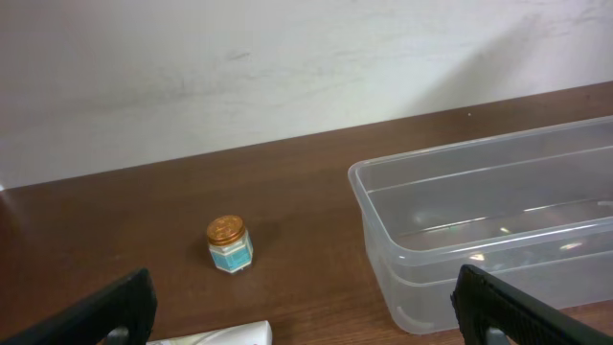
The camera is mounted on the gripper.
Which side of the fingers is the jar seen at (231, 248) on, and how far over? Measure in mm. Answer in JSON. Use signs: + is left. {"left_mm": 77}
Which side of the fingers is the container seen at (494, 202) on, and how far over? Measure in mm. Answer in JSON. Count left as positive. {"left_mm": -206}
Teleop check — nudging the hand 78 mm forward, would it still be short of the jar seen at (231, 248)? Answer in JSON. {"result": true}
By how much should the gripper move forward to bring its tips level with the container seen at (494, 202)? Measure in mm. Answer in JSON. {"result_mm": 221}
